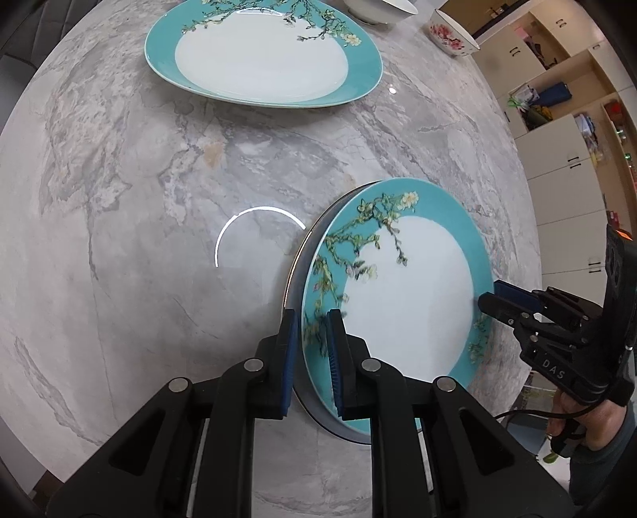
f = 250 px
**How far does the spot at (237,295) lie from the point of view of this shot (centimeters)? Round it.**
16 centimeters.

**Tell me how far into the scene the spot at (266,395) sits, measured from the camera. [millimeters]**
66 millimeters.

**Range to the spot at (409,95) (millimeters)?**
247 millimeters.

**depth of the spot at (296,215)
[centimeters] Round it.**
18 centimeters.

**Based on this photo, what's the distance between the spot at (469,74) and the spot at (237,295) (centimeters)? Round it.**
62 centimeters.

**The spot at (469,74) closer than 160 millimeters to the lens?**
No.

